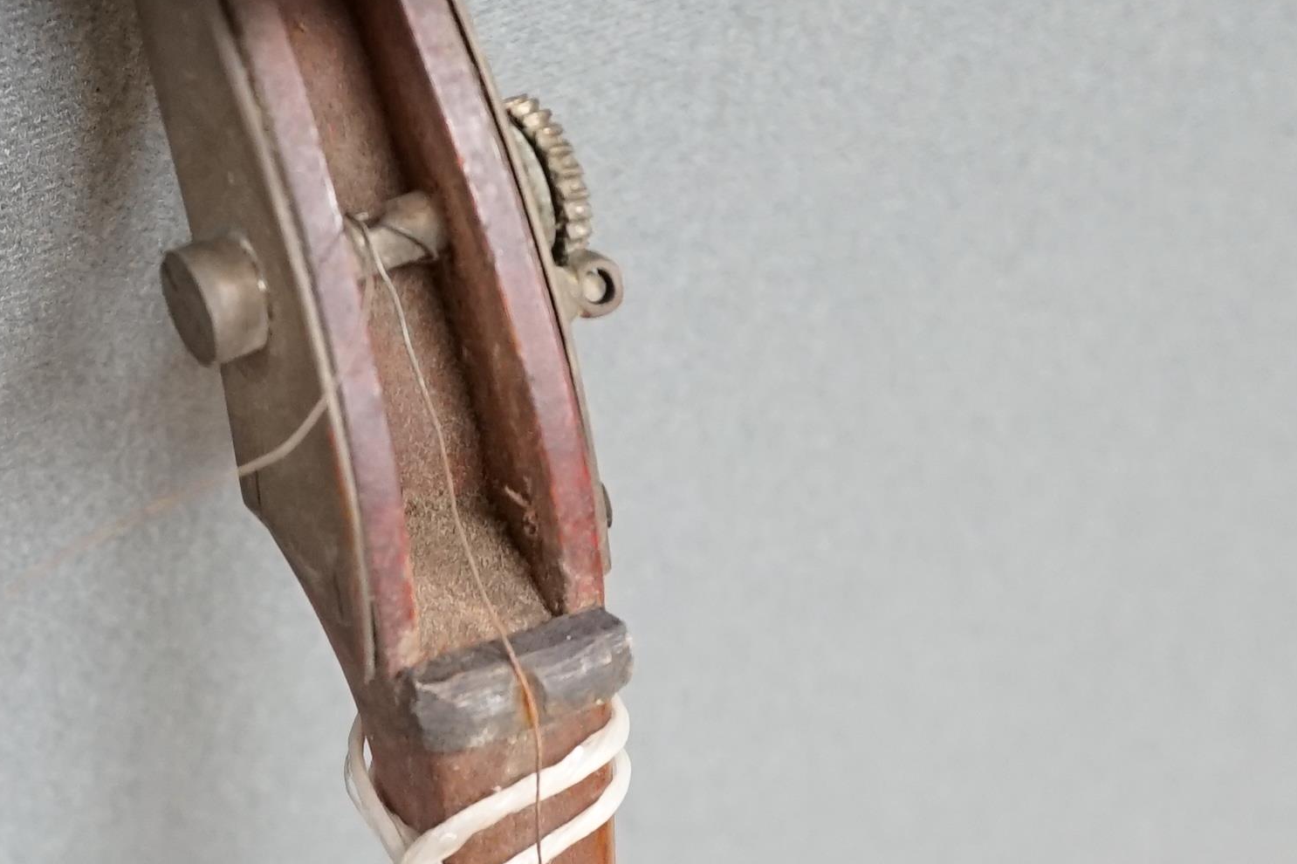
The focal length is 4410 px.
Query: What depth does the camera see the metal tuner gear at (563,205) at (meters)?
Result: 0.569 meters
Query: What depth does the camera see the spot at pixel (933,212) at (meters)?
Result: 0.719 meters
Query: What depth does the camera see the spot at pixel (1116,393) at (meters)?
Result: 0.775 meters
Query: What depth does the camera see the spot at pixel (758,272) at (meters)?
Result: 0.702 meters
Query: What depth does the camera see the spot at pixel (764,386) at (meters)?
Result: 0.718 meters
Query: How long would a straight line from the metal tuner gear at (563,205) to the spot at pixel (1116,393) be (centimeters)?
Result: 23.6 centimeters
